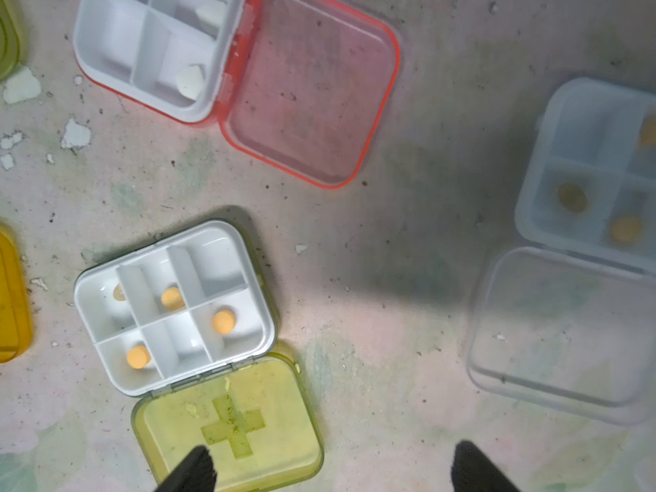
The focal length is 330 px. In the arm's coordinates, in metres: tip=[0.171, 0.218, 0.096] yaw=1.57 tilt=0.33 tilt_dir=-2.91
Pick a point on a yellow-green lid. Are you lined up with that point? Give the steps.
Yellow-green lid: at (242, 412)
Going straight down, the gripper lands at: (338, 346)
Error right in the picture ≈ -0.055 m
Error up in the picture ≈ -0.039 m
Picture right, in the arm's axes = (cos(yaw), sin(yaw)) = (cos(1.57), sin(1.57)) = (0.001, 1.000)
Picture up, in the arm's axes = (-sin(yaw), cos(yaw)) = (-1.000, 0.001)
Move = error right * picture right + error up * picture up = -0.055 * (0.001, 1.000) + (-0.039) * (-1.000, 0.001) = (0.039, -0.055) m
Target = tip + move = (0.171, 0.218) + (0.039, -0.055) = (0.210, 0.163) m
Length of the move = sqrt(0.039^2 + (-0.055)^2) = 0.067 m
Lined up (within 0.02 m)? 0.067 >= 0.02, so no
